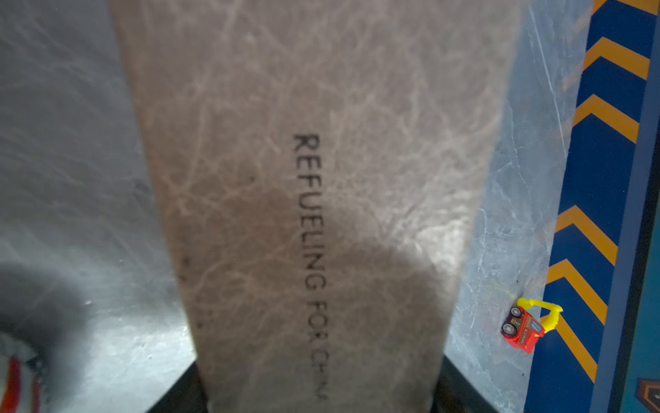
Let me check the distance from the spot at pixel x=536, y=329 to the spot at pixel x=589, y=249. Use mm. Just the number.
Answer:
204
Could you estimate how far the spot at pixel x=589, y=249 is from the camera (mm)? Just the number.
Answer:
362
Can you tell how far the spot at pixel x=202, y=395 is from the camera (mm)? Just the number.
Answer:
76
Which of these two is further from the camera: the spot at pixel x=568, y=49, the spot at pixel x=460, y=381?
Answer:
spot at pixel x=568, y=49
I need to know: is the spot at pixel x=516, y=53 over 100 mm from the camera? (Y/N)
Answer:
Y
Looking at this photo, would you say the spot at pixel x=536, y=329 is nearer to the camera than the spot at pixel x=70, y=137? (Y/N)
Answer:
N
